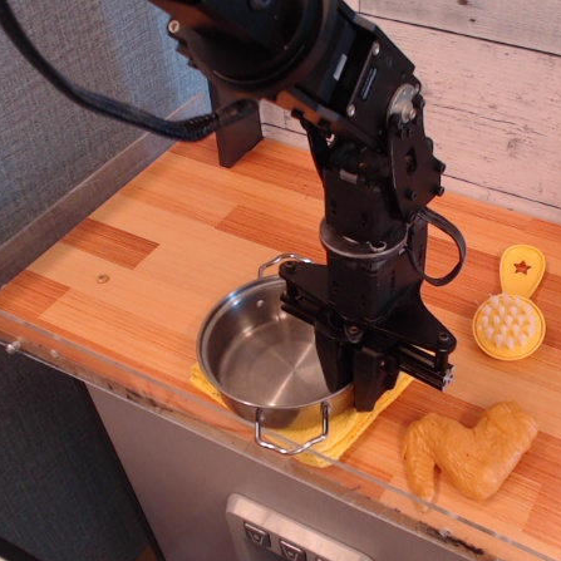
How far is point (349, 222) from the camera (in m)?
0.33
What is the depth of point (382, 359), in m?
0.37
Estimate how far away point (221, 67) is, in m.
0.22
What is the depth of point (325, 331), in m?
0.38
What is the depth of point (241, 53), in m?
0.22
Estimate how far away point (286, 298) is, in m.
0.40
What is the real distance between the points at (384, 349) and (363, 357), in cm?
1.2
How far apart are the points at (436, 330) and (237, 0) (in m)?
0.20
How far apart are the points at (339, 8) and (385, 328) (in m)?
0.17
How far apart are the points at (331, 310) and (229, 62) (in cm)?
18.1
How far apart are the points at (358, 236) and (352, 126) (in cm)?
7.4
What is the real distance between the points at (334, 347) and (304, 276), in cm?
3.9
